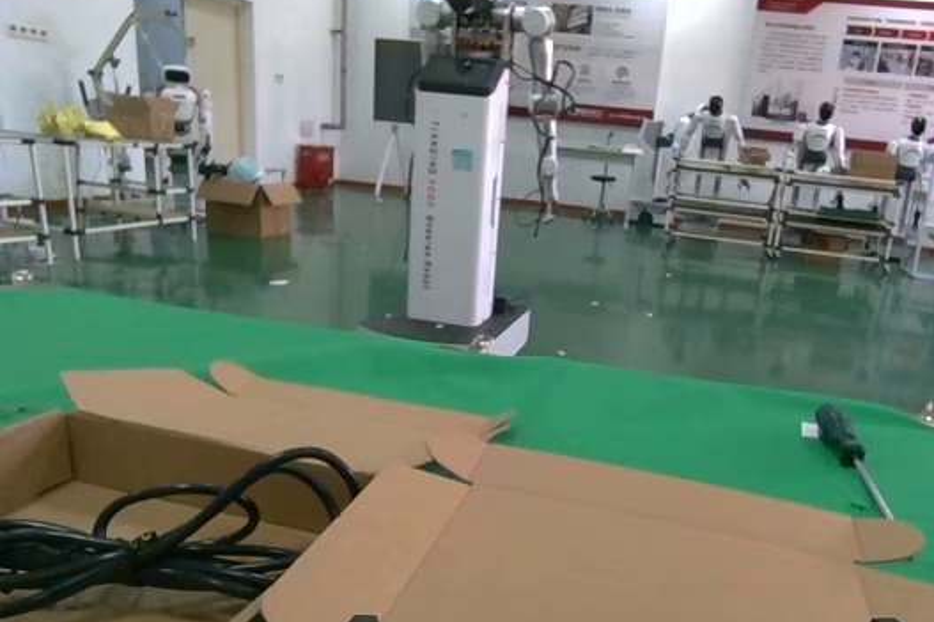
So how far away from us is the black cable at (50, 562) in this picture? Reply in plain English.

It's 35.8 cm away.

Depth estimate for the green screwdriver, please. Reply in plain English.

65.6 cm, roughly.

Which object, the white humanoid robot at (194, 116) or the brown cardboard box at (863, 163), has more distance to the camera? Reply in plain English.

The brown cardboard box.

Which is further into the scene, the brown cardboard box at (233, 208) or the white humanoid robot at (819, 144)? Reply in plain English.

My answer is the white humanoid robot.

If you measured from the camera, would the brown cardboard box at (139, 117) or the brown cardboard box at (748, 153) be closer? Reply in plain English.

The brown cardboard box at (139, 117) is closer.

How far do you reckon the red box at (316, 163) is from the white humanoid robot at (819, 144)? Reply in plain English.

Straight line: 464.9 cm.

